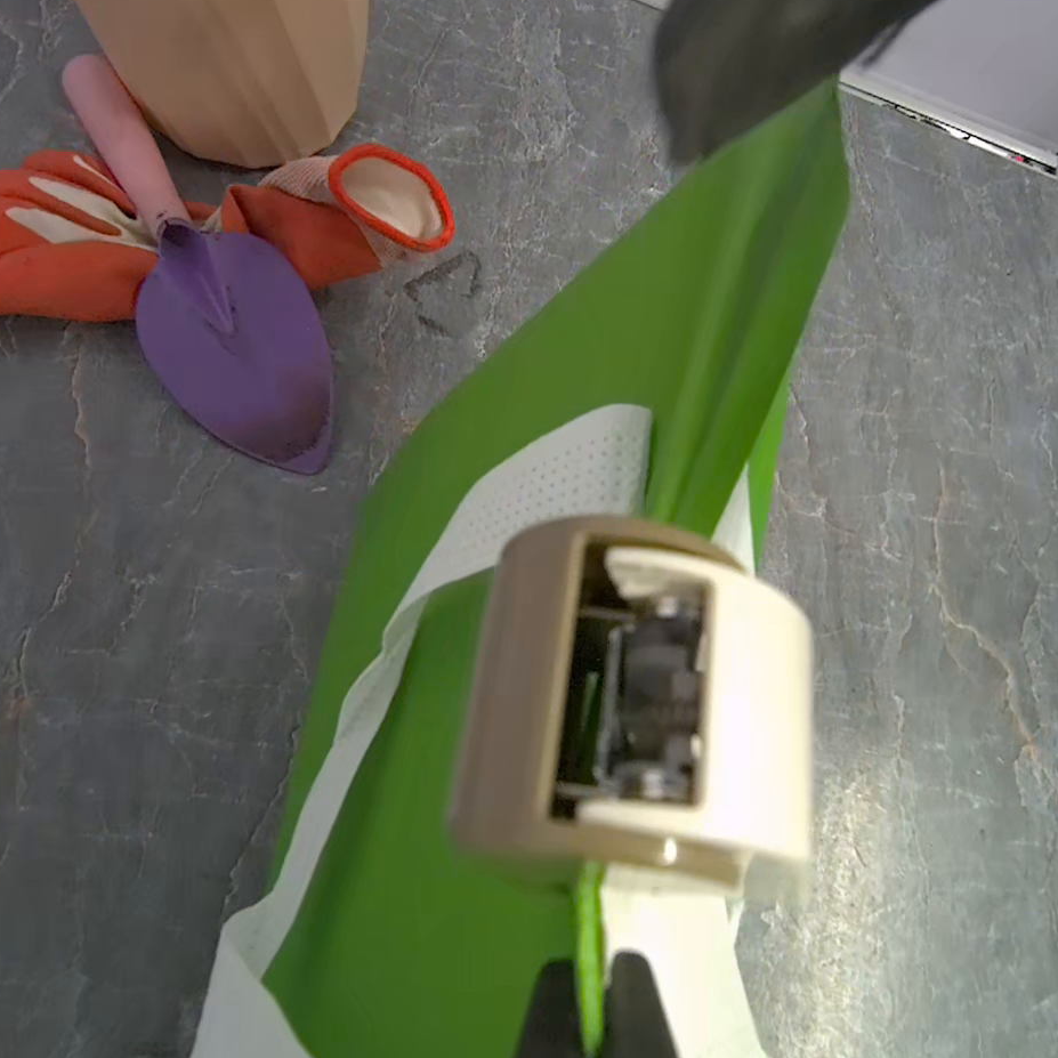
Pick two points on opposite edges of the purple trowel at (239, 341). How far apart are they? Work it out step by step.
Actual size: about 18.2 cm
Edge pixels: (87, 134), (327, 461)
Size in pixels = sqrt((327 - 87)^2 + (461 - 134)^2) = 406 px
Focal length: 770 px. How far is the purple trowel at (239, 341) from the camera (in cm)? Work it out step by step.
Distance = focal length * actual size / size in pixels = 770 * 18.2 / 406 = 34.5 cm
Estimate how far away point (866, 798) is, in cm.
33.3
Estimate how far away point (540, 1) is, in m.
0.453
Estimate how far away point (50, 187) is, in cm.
32.5
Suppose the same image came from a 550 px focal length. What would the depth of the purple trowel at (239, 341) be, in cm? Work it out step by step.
Distance = focal length * actual size / size in pixels = 550 * 18.2 / 406 = 24.7 cm
